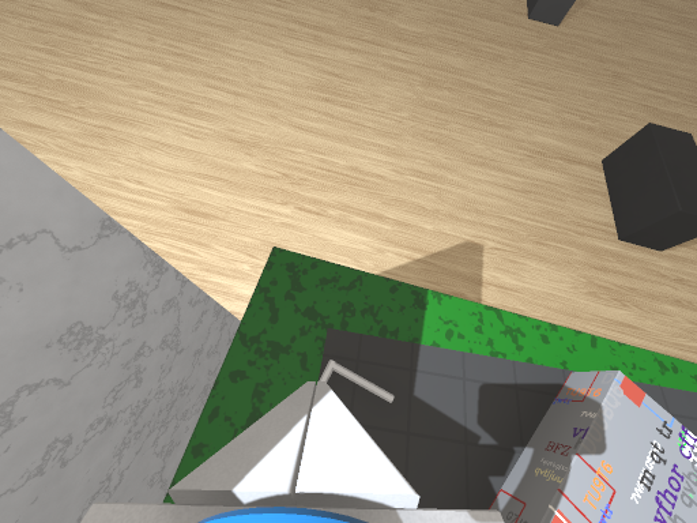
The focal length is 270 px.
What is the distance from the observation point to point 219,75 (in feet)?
4.56

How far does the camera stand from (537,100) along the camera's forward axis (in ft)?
5.20

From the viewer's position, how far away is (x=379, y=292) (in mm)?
237

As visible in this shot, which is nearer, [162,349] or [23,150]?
[23,150]

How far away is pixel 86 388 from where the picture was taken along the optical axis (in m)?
0.34

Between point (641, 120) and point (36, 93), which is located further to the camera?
point (641, 120)

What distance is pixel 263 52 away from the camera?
1.51 metres

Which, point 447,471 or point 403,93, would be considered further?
point 403,93

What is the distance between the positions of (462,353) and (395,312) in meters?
0.06

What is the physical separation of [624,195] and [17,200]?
6.116ft

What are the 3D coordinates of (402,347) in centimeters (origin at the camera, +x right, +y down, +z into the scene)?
(4.4, 7.0, 21.7)

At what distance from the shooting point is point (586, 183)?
1.33 m

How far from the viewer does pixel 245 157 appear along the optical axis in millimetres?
1184

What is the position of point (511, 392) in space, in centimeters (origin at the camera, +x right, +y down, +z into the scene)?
(12.8, 10.4, 21.1)

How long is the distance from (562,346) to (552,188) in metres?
1.40

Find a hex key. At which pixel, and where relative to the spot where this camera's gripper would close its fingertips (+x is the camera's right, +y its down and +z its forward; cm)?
(354,379), offset (1.7, 3.6, 8.9)

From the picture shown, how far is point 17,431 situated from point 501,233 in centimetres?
136.4

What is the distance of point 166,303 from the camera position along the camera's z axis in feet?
1.50
